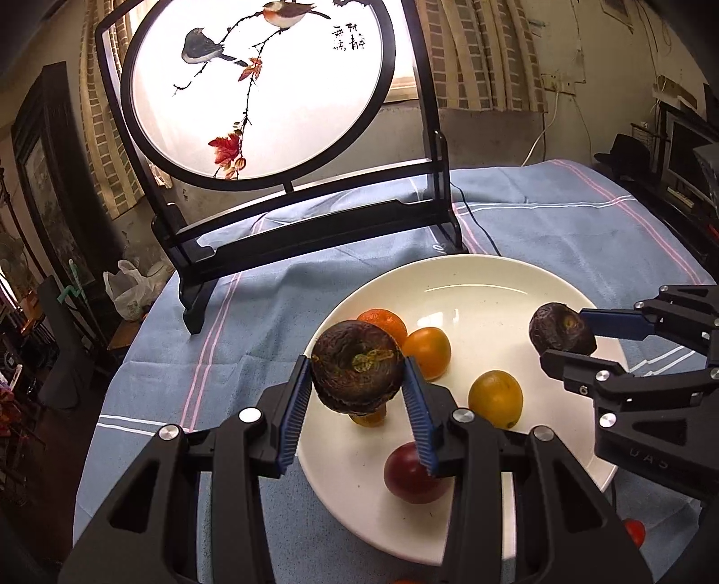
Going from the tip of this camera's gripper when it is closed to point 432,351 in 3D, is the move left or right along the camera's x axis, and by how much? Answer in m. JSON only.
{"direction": "right", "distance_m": 0.054}

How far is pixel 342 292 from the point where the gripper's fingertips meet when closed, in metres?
0.18

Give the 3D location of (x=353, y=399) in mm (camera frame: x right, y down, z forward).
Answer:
(-1, 41, 104)

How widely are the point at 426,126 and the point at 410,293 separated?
7.06 inches

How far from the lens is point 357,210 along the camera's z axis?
313 mm

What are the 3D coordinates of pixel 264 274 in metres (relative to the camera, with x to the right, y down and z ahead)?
(-0.124, -0.028, 0.359)

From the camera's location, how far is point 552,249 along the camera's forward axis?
28.1cm

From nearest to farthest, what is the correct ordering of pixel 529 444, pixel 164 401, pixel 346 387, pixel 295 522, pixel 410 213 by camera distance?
pixel 529 444 → pixel 346 387 → pixel 295 522 → pixel 164 401 → pixel 410 213

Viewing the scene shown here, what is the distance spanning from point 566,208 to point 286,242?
1.433ft

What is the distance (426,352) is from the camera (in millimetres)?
186

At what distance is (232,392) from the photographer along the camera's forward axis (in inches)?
8.62

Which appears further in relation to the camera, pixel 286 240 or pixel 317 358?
pixel 286 240

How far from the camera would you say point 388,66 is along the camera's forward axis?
0.689 ft

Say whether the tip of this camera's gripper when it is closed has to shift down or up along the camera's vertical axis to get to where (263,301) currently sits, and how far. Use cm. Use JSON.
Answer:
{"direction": "up", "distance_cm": 2.7}

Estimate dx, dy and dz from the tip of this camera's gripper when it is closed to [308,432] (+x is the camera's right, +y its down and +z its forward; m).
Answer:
(-0.031, 0.057, 0.036)

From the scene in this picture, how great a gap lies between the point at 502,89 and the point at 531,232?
2.091 ft

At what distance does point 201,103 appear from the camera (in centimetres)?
20.1

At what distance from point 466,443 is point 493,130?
108.7cm

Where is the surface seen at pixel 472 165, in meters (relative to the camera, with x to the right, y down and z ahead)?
(0.444, -0.494, 0.899)

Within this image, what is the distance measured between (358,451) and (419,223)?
0.844 ft

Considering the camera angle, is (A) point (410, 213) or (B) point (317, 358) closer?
(B) point (317, 358)

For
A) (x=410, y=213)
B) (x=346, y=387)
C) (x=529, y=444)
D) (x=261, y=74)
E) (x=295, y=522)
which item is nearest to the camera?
(x=529, y=444)

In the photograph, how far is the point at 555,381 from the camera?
0.17 meters

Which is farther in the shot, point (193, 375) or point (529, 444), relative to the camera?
point (193, 375)

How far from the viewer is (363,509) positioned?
0.414 feet

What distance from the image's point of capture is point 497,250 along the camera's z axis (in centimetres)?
30.3

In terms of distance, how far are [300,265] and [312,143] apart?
0.502ft
